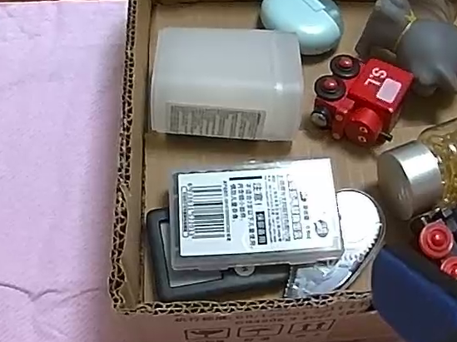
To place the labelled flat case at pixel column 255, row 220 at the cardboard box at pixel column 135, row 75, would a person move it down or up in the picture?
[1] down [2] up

[2] up

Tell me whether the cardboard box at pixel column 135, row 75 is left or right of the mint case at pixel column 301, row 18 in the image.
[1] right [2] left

[2] left

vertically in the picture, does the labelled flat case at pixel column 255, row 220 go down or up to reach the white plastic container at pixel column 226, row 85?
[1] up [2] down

[1] up

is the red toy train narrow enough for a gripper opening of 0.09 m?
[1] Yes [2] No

[1] Yes

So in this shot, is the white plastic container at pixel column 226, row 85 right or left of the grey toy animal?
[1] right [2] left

[2] left

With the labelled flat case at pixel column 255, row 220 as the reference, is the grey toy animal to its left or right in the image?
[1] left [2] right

[2] right

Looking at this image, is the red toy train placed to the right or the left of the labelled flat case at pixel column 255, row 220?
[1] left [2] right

[2] right

